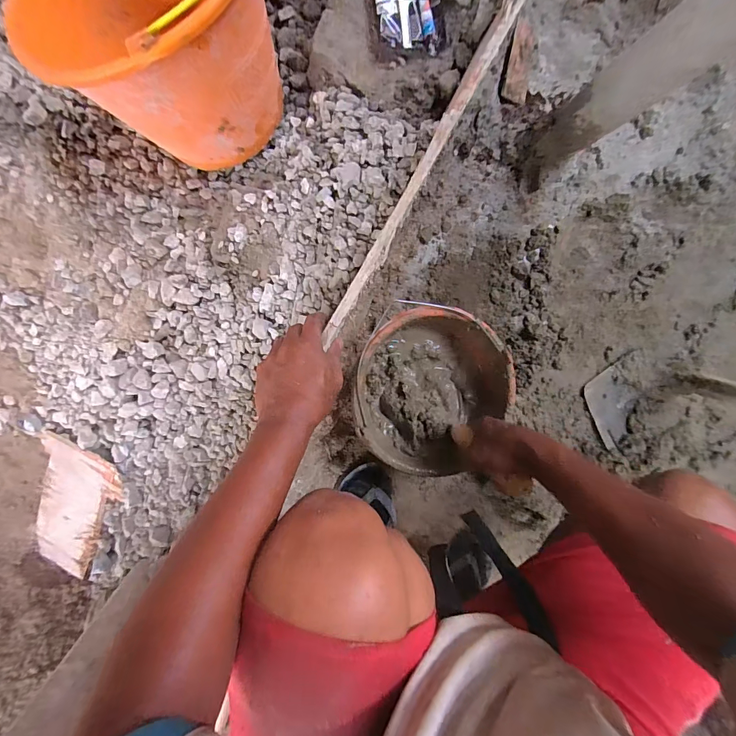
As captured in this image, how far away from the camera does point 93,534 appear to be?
685 millimetres

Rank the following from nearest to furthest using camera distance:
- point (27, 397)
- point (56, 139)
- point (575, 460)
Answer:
1. point (575, 460)
2. point (56, 139)
3. point (27, 397)

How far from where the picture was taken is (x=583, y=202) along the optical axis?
0.740 metres

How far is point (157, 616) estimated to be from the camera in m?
0.245

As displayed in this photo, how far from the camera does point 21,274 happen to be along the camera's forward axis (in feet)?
1.954

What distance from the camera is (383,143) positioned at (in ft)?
1.535

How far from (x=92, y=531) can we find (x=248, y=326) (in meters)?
0.517

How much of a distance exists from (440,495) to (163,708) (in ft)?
2.009

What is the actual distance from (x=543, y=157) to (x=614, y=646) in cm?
74.3

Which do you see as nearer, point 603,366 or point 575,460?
point 575,460

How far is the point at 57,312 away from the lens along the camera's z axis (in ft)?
1.998

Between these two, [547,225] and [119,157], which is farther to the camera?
[547,225]

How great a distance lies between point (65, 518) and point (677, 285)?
51.88 inches

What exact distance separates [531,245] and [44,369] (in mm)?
939

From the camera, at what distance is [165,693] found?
0.219 m

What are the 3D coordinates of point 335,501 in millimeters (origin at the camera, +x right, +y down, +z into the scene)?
(-26, 108, 303)

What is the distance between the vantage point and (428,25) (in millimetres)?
545

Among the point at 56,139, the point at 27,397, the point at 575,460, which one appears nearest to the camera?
the point at 575,460

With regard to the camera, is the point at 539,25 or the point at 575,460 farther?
the point at 539,25

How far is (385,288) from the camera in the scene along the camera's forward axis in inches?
27.11

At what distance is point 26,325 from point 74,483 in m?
0.297

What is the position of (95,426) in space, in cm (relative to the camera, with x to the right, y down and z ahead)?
(-49.2, 10.4, 66.6)

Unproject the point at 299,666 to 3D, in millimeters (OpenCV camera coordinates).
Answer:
(-43, 189, 240)
